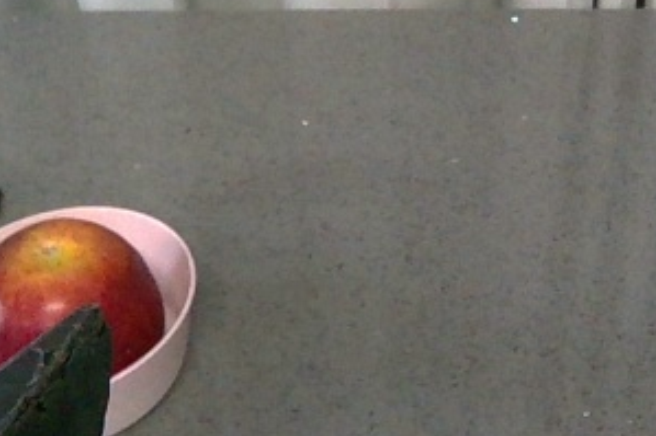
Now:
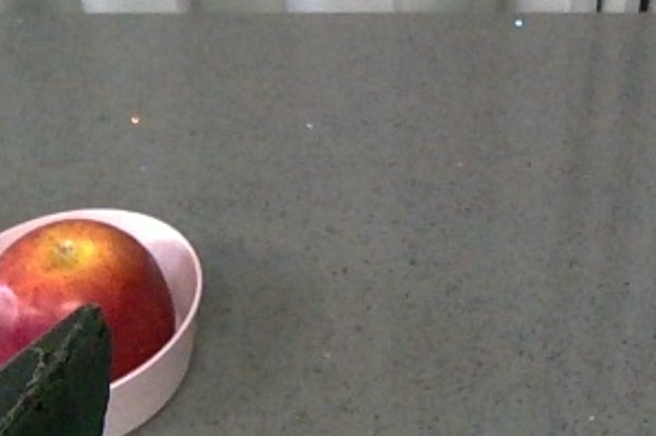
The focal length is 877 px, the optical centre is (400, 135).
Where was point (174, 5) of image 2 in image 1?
[169, 2]
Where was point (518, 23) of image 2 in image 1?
[514, 19]
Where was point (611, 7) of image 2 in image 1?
[607, 3]
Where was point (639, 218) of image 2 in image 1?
[635, 213]
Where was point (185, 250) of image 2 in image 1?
[178, 248]
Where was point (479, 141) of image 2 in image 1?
[475, 137]
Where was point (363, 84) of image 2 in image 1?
[358, 81]
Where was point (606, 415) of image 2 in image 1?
[601, 411]
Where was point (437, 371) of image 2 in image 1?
[432, 367]
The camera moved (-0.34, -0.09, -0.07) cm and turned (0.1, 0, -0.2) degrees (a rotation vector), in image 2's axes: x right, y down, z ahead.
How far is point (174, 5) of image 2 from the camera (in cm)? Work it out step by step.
Match in image 1: (169, 2)
Lens distortion: small
With the camera's turn undone = (169, 2) rotated by (-0.1, 0, 0.2) degrees = (170, 3)
Shift in x = 170 - 174 = -4 px, too small to triangulate
Estimated depth ~ 74.5 cm
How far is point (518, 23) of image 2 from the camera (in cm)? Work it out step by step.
Match in image 1: (514, 19)
Lens distortion: small
With the camera's turn undone = (514, 19) rotated by (-0.1, 0, 0.2) degrees = (514, 21)
Shift in x = 514 - 518 = -4 px, too small to triangulate
Estimated depth ~ 72.9 cm
